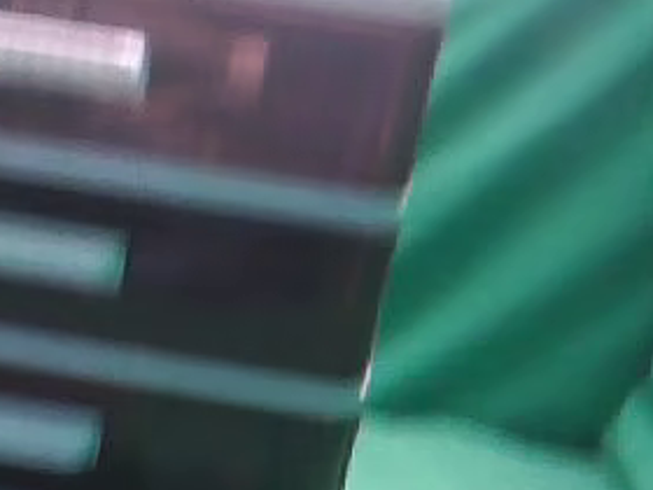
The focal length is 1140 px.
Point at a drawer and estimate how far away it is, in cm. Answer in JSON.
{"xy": [155, 274], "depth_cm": 50.7}
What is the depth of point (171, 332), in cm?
51.5
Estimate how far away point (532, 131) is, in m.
0.72
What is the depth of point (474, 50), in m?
0.70
